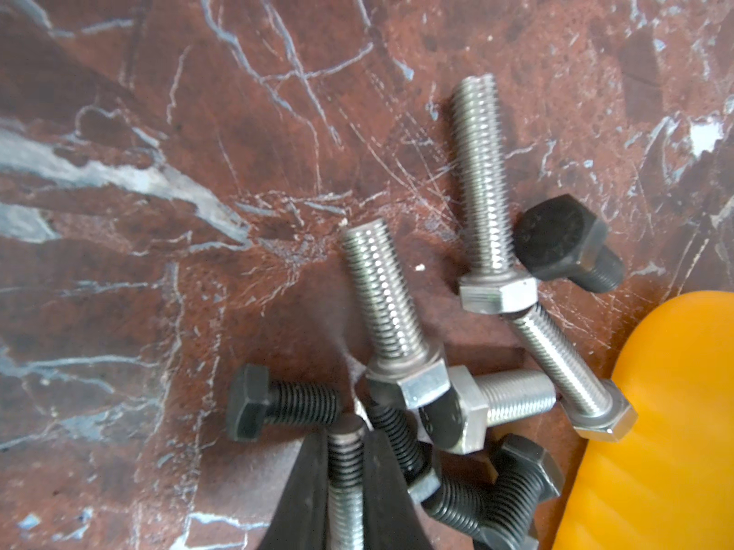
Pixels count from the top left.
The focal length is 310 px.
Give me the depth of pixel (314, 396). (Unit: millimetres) 90 millimetres.
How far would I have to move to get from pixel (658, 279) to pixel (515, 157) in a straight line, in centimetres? 9.7 centimetres.
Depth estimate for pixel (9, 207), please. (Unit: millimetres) 66 millimetres.
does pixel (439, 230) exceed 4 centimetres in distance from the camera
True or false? True.
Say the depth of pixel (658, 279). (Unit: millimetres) 150 millimetres.
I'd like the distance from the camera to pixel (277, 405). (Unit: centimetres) 8.3 centimetres.
